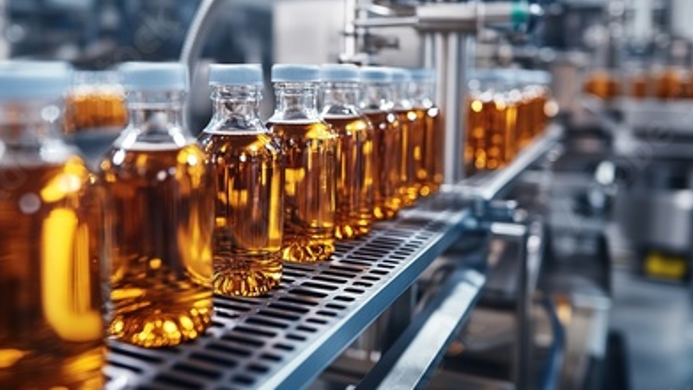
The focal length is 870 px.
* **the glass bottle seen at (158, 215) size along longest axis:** 0.14 m
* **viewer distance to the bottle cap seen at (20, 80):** 0.35 m
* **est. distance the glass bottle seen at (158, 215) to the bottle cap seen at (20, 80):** 0.10 m
